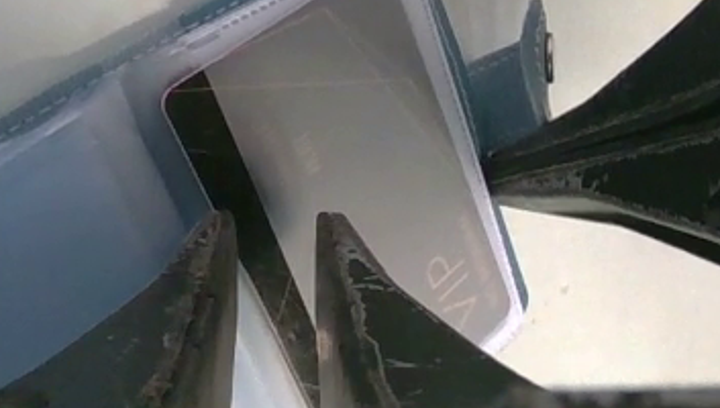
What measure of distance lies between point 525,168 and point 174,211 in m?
0.073

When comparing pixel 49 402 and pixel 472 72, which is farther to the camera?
pixel 472 72

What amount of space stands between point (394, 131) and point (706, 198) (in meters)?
0.061

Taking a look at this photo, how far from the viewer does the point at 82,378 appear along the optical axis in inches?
3.12

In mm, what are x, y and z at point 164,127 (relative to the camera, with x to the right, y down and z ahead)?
(-33, -13, 145)

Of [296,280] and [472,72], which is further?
[472,72]

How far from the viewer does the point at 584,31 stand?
226 millimetres

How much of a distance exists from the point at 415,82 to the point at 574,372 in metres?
0.107

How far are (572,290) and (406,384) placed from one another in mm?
166

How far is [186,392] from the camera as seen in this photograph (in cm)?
7.9

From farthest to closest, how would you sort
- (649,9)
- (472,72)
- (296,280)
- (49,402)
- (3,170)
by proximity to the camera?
(649,9) > (472,72) > (296,280) > (3,170) > (49,402)

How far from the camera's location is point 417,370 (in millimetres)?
84

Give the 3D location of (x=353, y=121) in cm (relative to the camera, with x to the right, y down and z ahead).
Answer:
(-0.2, -1.6, 16.7)

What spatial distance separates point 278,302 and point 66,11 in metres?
0.065

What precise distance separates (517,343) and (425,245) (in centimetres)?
5.4

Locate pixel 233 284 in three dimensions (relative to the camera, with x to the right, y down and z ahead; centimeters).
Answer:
(-1.9, 1.2, 12.9)

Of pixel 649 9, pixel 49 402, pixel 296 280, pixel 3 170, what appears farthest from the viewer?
pixel 649 9

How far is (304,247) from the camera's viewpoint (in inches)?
6.45

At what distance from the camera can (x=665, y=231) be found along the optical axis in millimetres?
184

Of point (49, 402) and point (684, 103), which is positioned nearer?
point (49, 402)

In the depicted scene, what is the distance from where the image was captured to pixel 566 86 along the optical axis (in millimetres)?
224

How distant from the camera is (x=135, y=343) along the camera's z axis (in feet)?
0.292

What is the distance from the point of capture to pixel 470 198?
191 millimetres
